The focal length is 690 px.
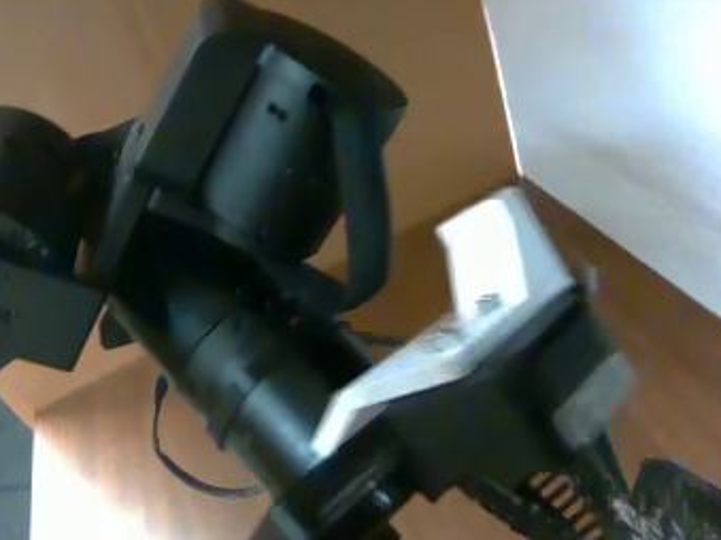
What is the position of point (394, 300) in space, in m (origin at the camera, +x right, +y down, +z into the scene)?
(0.044, 0.041, 0.942)

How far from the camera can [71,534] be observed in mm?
786

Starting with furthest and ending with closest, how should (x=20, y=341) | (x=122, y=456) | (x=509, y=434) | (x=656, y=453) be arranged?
(x=122, y=456) > (x=656, y=453) > (x=20, y=341) > (x=509, y=434)

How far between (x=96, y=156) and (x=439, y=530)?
550mm

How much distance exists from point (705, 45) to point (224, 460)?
2.119 ft

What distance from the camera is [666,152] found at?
0.72 m

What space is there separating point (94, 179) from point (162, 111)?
0.196 feet

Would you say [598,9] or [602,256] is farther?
[602,256]

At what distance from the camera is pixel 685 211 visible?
0.75m

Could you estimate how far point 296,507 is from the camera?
18.0cm

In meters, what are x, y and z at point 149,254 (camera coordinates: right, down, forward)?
(-0.070, -0.005, 0.224)

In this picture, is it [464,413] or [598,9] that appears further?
[598,9]

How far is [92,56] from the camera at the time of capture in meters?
0.76

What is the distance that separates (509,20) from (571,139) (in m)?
0.17

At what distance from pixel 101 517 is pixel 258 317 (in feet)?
2.27

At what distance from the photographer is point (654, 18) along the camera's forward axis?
646 mm

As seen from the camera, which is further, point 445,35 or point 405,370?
point 445,35

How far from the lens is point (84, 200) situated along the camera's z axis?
0.752ft

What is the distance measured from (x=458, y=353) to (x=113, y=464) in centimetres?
80.1

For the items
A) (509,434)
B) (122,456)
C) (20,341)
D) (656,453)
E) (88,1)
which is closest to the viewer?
(509,434)

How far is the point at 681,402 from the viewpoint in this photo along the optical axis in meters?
0.71

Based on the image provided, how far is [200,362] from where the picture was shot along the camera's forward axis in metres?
0.22

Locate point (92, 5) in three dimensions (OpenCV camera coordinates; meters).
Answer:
(-0.300, -0.296, 0.735)
